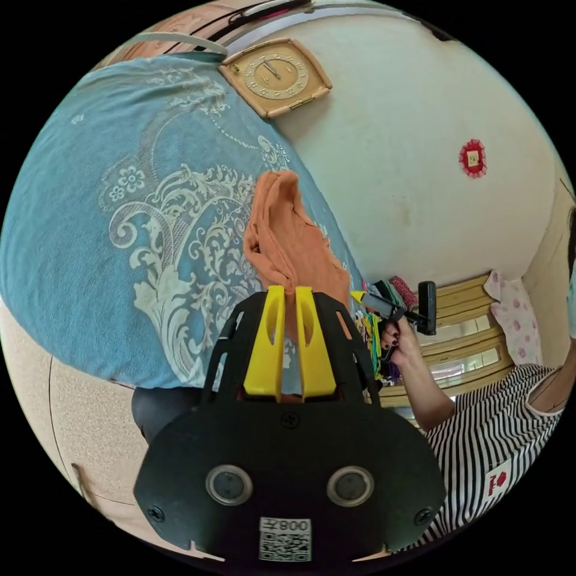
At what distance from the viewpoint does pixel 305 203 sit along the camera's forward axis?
67.1 centimetres

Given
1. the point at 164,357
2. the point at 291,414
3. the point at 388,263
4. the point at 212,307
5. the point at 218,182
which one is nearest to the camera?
the point at 291,414

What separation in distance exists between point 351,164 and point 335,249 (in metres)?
0.541

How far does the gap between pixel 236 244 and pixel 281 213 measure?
0.577 ft

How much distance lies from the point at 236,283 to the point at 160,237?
0.139 meters

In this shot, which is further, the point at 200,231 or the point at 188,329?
the point at 200,231

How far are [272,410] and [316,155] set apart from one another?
1112 millimetres

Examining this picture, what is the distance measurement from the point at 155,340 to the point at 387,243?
161.1cm

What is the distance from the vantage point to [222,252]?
26.0 cm

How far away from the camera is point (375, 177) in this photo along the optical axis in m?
0.841

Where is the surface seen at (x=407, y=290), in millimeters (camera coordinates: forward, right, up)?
(1475, 1202, 23)

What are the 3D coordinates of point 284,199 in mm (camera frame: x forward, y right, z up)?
(423, -16, 254)

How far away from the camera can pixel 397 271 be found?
160.0 cm

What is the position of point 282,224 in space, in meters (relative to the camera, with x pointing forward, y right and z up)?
(0.405, -0.017, 0.170)

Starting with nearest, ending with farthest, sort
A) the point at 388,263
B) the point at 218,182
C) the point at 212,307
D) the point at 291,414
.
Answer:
the point at 291,414
the point at 212,307
the point at 218,182
the point at 388,263

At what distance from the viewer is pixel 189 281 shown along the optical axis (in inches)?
7.76

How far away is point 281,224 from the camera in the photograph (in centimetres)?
40.2

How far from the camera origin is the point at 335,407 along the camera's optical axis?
50mm

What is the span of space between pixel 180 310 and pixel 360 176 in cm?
115.8

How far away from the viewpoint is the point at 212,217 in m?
0.251

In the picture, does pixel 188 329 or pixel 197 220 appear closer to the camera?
pixel 188 329

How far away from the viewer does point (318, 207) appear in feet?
2.774

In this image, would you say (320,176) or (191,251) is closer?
(191,251)
